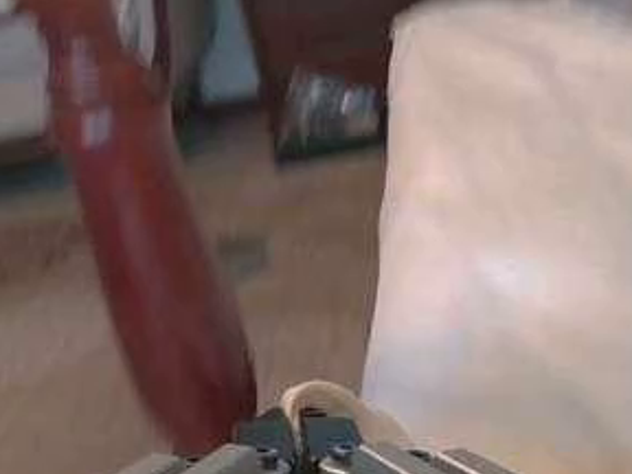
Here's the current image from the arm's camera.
Pixel (602, 113) and pixel (7, 442) differ in depth, and the closer of them is pixel (602, 113).
Pixel (446, 137) sits 1.00 metres from the camera.
Pixel (29, 82) lies at roughly 3.40 metres from the camera.
